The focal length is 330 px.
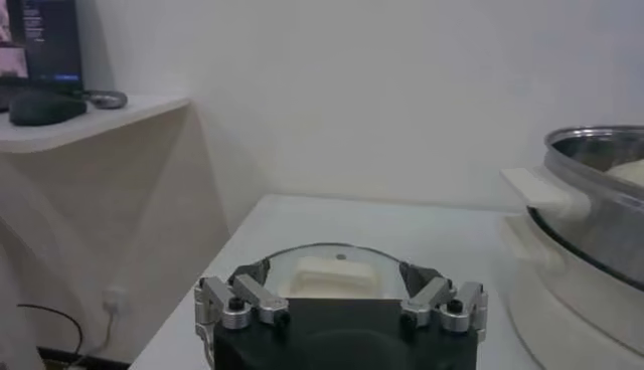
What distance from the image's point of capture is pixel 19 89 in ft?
2.266

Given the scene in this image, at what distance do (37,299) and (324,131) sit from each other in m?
1.165

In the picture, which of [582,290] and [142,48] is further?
[142,48]

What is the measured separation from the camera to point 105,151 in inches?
31.52

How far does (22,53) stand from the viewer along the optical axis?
27.10 inches

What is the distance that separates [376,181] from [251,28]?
38.6 centimetres

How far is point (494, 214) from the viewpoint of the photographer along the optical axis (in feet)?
2.074

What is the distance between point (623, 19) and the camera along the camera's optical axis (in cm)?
50.7

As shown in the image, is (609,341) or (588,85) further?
(588,85)

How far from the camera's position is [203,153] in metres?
0.748

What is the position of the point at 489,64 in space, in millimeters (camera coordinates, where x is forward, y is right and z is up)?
(569, 287, 211)

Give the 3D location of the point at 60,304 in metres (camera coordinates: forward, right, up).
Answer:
(1.087, -0.873, -0.389)

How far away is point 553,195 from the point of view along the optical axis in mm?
273

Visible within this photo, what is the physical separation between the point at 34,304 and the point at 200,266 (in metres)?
0.717

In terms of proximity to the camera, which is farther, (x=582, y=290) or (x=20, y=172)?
(x=20, y=172)

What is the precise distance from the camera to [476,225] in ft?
1.962

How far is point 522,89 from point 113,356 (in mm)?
1444

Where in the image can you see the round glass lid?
(337, 253)
